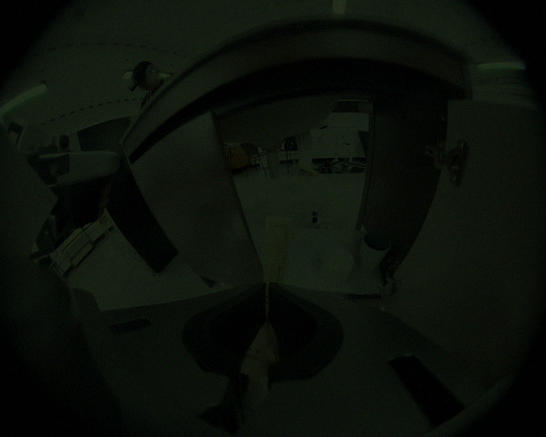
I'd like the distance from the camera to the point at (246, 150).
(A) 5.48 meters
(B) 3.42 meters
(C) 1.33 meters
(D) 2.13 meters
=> (D)
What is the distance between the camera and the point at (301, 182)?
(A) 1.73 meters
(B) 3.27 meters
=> (A)
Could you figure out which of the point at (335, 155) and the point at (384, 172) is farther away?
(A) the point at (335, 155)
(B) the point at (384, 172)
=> (A)
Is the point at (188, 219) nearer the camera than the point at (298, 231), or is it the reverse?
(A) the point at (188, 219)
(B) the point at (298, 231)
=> (A)
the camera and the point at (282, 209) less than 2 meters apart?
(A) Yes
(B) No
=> (A)
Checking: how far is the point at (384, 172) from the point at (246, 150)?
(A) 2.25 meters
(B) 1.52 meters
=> (A)
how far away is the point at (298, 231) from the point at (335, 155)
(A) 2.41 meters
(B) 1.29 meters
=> (A)
